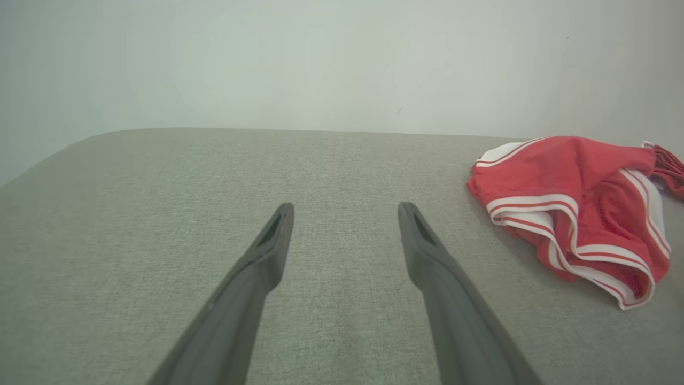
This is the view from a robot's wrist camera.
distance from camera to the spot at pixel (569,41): 58.3 centimeters
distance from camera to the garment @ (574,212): 19.6 centimeters
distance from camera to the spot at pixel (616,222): 21.2 centimeters
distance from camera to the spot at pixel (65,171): 29.8 centimeters
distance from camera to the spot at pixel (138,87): 53.2 centimeters
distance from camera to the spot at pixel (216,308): 6.4 centimeters
